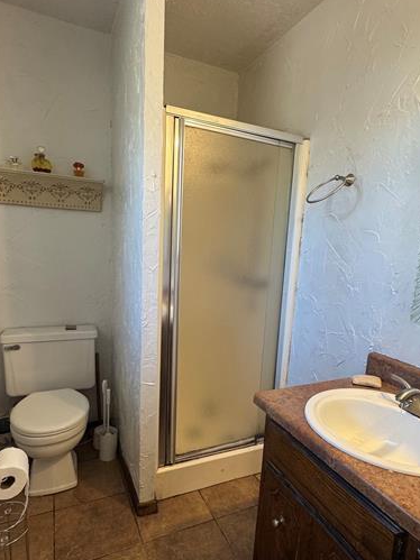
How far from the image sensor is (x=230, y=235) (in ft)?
5.62

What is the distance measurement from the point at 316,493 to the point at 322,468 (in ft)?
0.26

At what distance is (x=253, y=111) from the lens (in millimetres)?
2165

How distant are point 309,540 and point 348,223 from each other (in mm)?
1162

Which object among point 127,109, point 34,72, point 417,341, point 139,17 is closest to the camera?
point 417,341

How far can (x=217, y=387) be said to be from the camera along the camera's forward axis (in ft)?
5.84

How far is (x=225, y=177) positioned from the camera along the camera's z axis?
1.66 meters

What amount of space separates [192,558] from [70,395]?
1.02 meters

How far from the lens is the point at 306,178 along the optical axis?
1736 millimetres

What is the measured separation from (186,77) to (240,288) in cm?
139

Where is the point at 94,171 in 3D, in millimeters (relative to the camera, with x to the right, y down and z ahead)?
(-694, -647, 2155)

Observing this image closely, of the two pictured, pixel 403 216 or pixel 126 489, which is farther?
pixel 126 489

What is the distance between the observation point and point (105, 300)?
7.32 ft

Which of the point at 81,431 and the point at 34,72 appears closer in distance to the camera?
the point at 81,431

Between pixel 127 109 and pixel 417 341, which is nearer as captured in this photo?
pixel 417 341

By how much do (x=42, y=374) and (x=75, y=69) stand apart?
175 cm

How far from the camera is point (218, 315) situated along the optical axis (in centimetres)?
174

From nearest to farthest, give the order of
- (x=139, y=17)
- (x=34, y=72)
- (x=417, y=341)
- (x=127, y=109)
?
(x=417, y=341) < (x=139, y=17) < (x=127, y=109) < (x=34, y=72)

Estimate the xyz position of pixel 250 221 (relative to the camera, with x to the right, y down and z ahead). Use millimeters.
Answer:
(212, -284, 1745)

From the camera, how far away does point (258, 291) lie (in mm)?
1806

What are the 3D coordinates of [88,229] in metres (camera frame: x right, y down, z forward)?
(-0.74, -0.30, 2.14)

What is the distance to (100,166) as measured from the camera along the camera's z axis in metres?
2.17

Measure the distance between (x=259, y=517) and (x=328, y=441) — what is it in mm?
530
